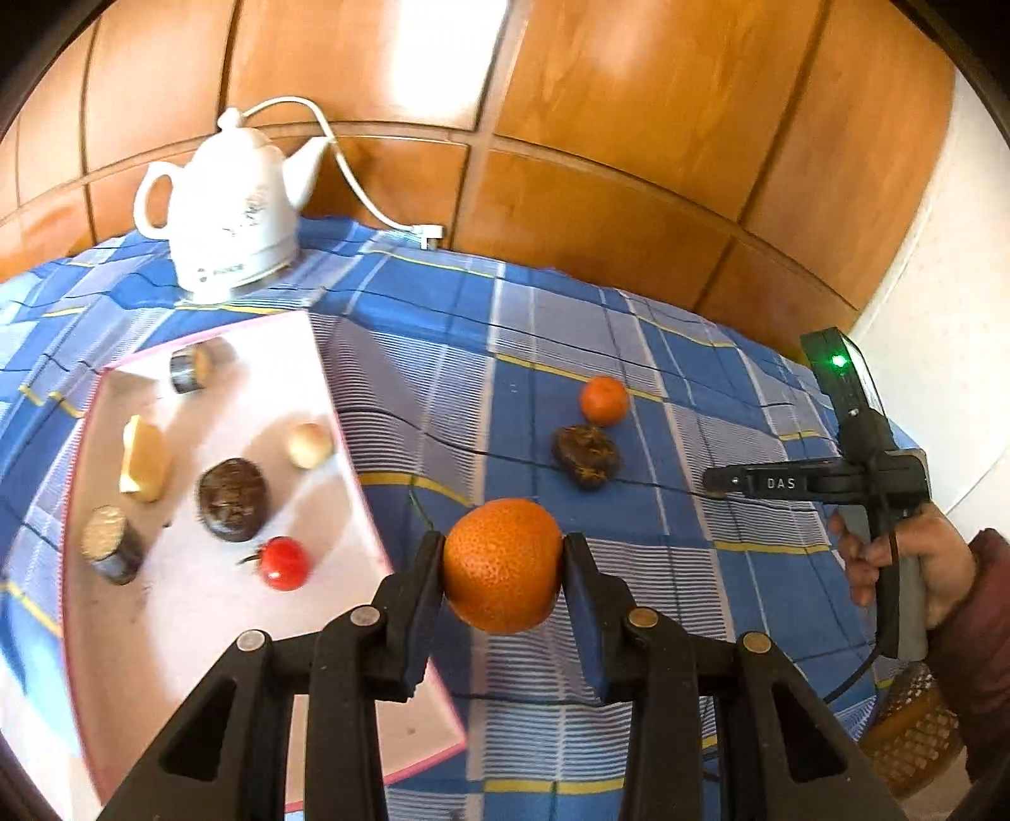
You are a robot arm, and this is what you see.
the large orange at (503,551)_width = 3.2 cm
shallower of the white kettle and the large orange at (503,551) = the large orange
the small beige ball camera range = 19.4 cm
